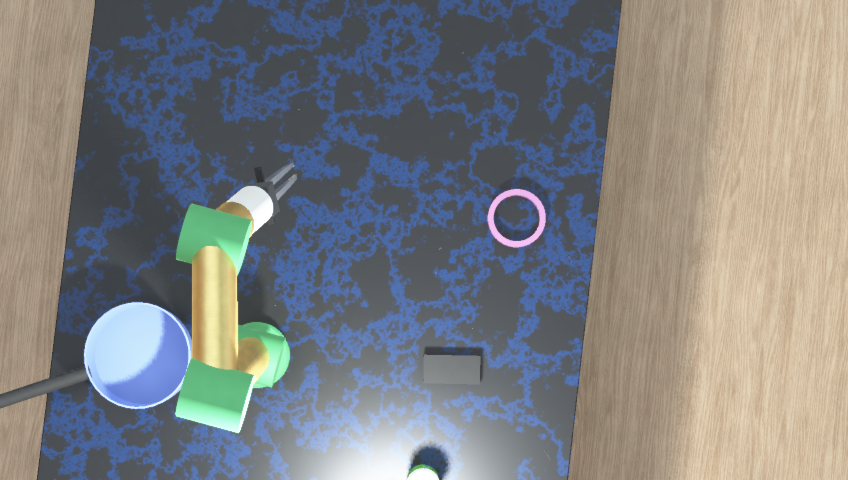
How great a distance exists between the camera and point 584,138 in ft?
13.653

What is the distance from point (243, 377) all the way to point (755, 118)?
1.675 m

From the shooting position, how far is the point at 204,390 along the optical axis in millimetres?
3407

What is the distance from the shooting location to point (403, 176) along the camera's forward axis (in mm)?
4158

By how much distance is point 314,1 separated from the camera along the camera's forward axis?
4170 millimetres

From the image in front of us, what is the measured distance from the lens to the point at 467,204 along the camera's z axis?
415.6cm

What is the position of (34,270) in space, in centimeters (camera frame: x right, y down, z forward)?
(-73.4, 5.7, 477.8)

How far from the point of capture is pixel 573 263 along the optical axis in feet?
13.624

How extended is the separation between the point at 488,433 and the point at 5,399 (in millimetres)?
781

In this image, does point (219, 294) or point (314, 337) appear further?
point (314, 337)

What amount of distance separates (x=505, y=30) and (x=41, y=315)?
3.788ft

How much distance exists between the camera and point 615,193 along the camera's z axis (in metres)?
4.788

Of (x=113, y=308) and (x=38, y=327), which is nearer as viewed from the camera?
(x=113, y=308)

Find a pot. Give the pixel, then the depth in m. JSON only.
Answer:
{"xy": [126, 359], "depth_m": 4.139}

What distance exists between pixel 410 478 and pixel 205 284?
66.0 cm

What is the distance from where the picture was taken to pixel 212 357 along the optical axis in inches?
135.43

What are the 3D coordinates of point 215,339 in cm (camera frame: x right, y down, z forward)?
(-28.4, 13.6, 345.3)

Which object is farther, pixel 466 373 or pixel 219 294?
pixel 466 373
